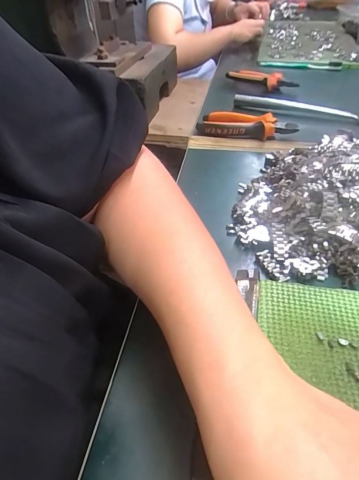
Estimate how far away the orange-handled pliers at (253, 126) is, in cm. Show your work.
Edge pixels: (196, 124), (298, 128)
True size across the view ≈ 16.0 cm
Size in the image = sqrt((298 - 196)^2 + (128 - 124)^2) = 102 px
Focal length ≈ 300 px
Depth = focal length * true size / size in the image = 300 * 16.0 / 102 = 47.1 cm
